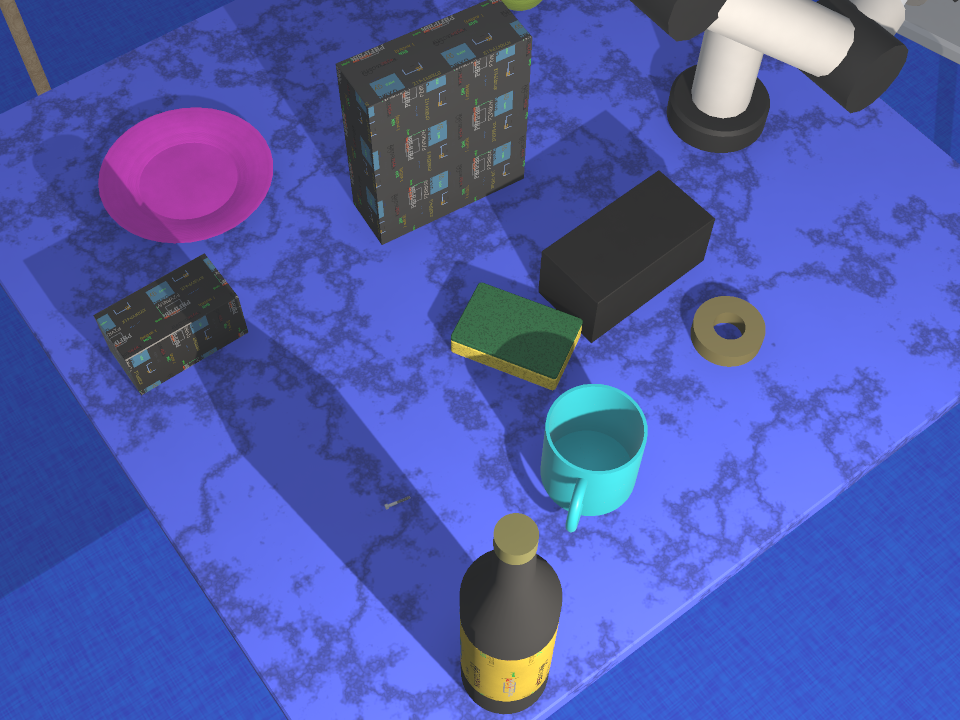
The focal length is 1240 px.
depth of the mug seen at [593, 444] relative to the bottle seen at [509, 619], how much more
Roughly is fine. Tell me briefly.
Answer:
Around 30 cm, I think.
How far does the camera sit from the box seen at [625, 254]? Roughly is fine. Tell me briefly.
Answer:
121 cm from the camera.
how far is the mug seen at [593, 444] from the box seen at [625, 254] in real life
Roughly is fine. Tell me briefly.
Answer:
roughly 19 cm
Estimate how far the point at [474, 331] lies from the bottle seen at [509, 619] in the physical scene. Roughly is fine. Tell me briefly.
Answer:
Close to 40 cm.
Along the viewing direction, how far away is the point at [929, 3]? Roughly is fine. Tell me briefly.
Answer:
Close to 194 cm.
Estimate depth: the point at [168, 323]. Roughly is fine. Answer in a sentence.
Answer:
It's 117 cm away.
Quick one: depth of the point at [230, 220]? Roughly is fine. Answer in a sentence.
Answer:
The camera is 130 cm from the point at [230, 220].
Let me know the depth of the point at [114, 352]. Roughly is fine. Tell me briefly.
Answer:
Looks like 120 cm.
